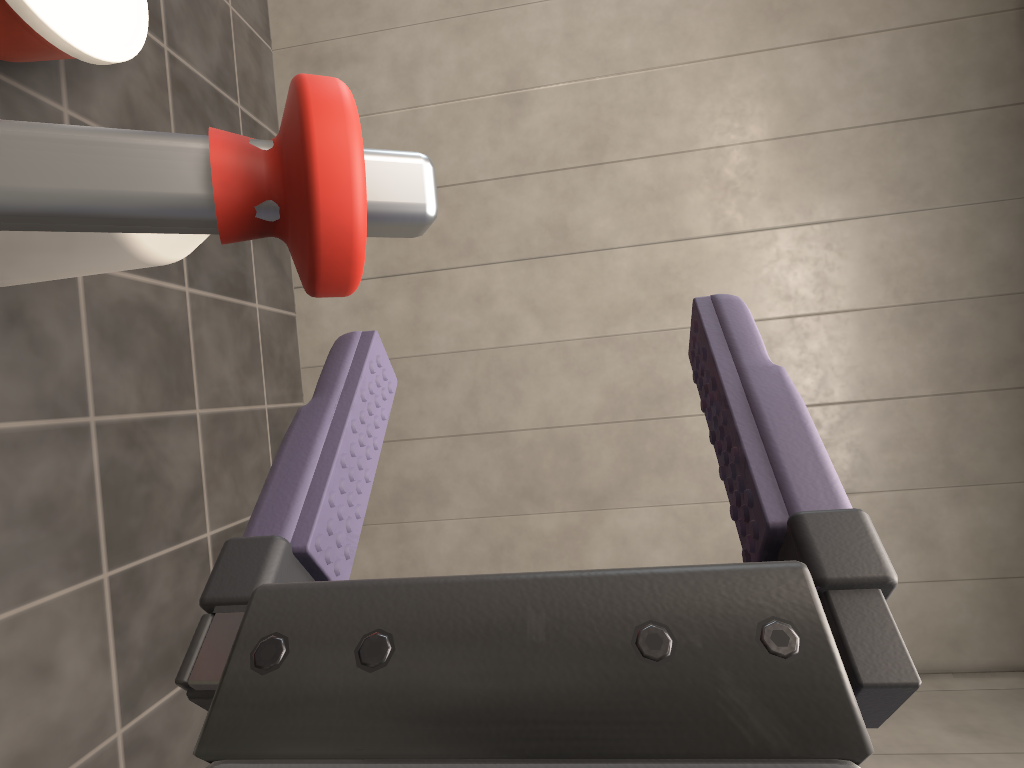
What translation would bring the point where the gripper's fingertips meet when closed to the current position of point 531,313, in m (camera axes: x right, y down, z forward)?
(0.064, -0.240, 1.893)

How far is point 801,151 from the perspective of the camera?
6.246 feet

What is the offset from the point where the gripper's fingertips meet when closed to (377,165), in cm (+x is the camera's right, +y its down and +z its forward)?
(-3.9, -4.6, 1.5)

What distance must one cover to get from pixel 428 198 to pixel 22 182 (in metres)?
0.09

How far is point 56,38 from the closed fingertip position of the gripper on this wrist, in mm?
300

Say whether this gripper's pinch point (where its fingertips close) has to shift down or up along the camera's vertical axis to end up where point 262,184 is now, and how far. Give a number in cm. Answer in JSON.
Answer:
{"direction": "up", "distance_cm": 3.7}

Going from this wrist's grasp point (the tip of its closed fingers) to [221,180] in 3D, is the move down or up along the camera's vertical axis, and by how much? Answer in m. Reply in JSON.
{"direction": "up", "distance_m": 0.036}

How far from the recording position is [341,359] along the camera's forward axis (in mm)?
121

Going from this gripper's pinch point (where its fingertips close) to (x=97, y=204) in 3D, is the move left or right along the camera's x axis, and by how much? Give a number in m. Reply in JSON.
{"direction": "left", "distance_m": 0.093}

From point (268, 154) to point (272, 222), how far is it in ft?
0.05

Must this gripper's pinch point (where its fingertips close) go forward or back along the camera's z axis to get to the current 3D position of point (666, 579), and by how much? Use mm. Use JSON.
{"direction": "back", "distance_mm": 63}

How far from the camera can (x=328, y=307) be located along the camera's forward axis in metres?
2.12

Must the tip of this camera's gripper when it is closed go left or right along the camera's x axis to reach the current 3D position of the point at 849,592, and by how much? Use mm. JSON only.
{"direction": "right", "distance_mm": 38}

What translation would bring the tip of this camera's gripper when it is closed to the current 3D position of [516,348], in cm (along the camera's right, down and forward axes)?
(1.1, -11.6, 190.0)

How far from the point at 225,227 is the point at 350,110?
0.04 m

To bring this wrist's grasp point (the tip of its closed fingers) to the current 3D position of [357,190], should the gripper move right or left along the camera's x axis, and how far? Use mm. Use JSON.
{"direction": "left", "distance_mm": 39}

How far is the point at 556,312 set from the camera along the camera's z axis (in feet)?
6.60

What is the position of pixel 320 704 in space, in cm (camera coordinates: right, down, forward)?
(-2.1, 3.5, 6.2)

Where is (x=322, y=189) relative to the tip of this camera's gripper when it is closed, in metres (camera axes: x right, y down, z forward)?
(-0.046, -0.033, -0.006)

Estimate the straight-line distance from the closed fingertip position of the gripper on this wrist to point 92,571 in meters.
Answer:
0.33
